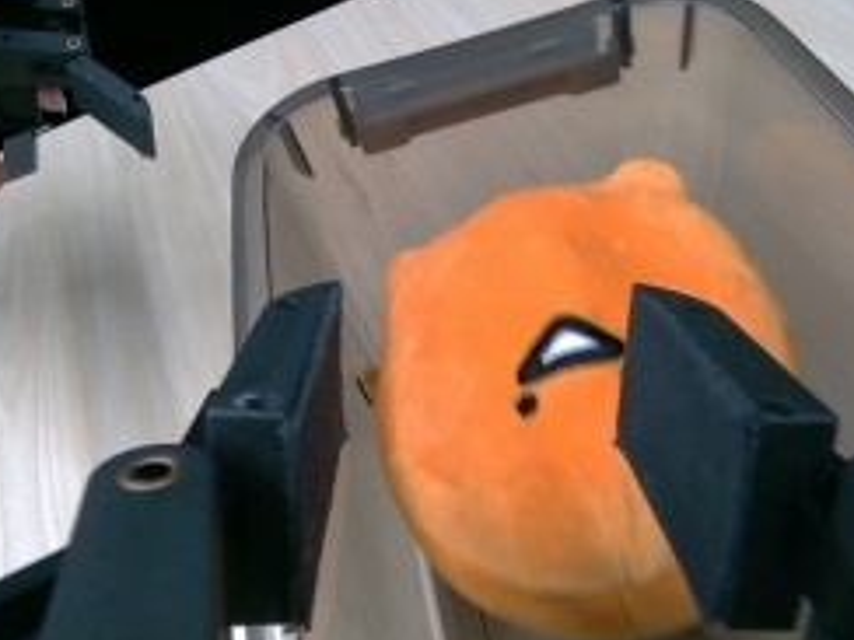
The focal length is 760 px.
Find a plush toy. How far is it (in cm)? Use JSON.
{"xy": [544, 445], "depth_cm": 17.6}
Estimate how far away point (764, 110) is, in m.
0.222
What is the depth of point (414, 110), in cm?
25.2
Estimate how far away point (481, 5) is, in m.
0.488
